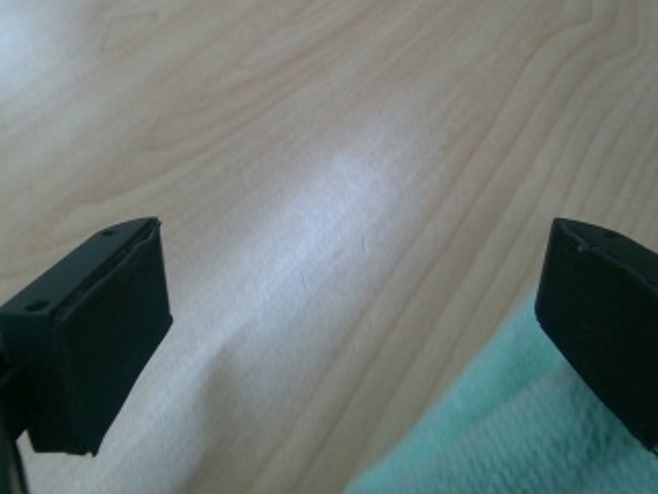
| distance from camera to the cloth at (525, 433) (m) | 0.100 |
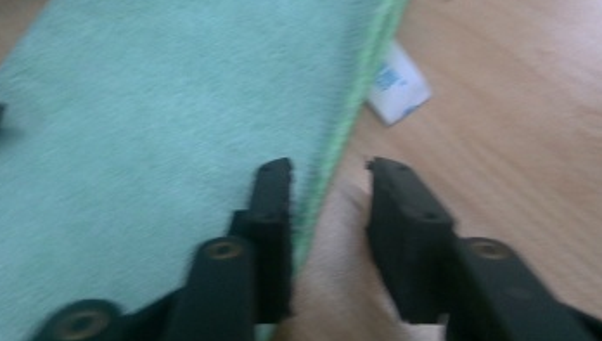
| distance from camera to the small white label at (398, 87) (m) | 0.133 |
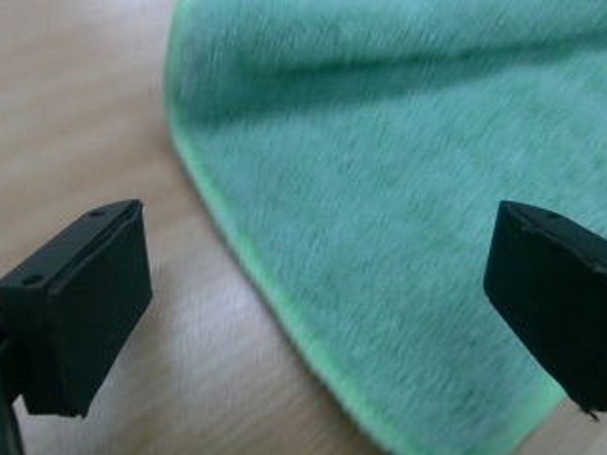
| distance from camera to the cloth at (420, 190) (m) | 0.132 |
